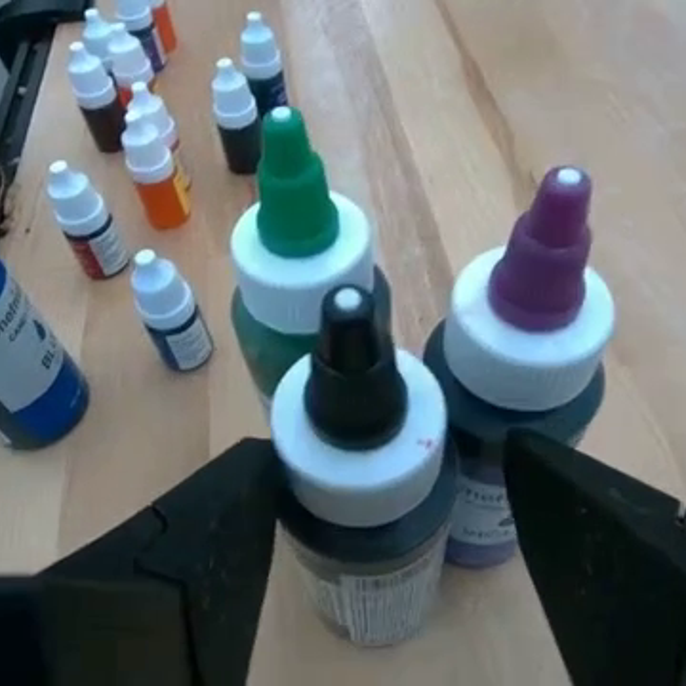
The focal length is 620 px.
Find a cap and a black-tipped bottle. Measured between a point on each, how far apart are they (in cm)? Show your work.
Cap: at (536, 284), depth ≈ 10.0 cm
Black-tipped bottle: at (359, 406), depth ≈ 8.7 cm
Difference across the image ≈ 3.5 cm
Depth difference = 10.0 − 8.7 = 1.3 cm
Distance = √(difference across the image² + depth difference²) = √(3.5² + 1.3²) = 3.7 cm
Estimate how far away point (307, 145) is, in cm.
10.5
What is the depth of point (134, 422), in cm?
20.7
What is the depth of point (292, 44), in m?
0.341
